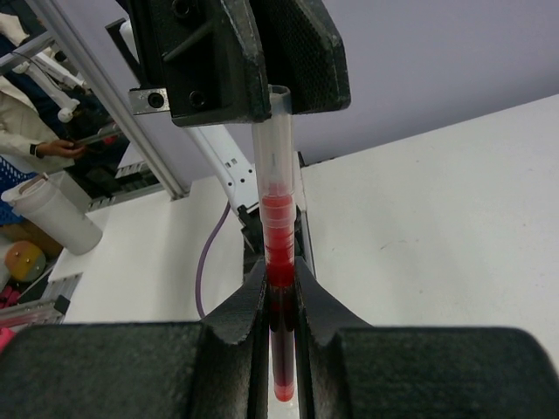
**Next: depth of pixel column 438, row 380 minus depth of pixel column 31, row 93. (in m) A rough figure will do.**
-1.33 m

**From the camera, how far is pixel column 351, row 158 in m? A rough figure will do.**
0.73 m

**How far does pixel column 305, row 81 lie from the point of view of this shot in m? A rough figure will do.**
0.07 m

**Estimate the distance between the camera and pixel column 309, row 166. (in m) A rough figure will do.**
0.76 m

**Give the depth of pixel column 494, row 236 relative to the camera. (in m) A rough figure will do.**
0.51 m

